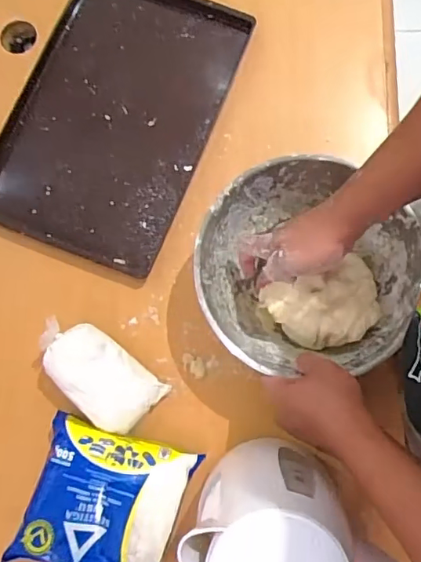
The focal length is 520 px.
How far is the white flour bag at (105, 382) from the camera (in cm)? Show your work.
Endpoints: (45, 323), (151, 409)
Real size ≈ 15.5 cm
Size in pixels = √((151 − 45)² + (409 − 323)²) = 136 px
Distance = focal length × real size ÷ size in pixels = 520 × 15.5 ÷ 136 = 59.3 cm
